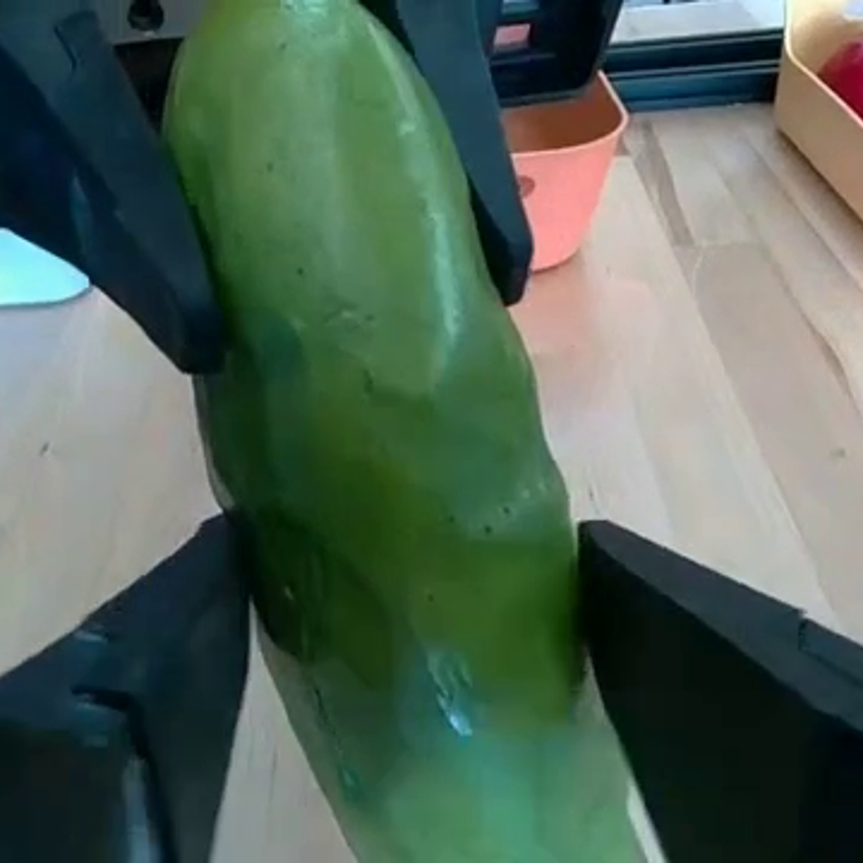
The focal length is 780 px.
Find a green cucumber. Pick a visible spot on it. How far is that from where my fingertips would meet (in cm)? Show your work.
Where the fingertips would meet: pixel (409, 563), depth ~ 10.9 cm
Green cucumber: pixel (389, 480), depth ~ 9.1 cm
Ahead = object depth - fingertip depth = 9.1 - 10.9 = -1.8 cm
Right of the fingertips ~ -0.4 cm
Down from the fingertips ~ -1.3 cm
Straight-line distance = sqrt(ahead**2 + right**2 + down**2) = sqrt((-1.8)**2 + (-0.4)**2 + (-1.3)**2) = 2.3 cm
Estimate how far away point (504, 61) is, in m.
0.184
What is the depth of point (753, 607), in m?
0.078
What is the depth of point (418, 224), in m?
0.091
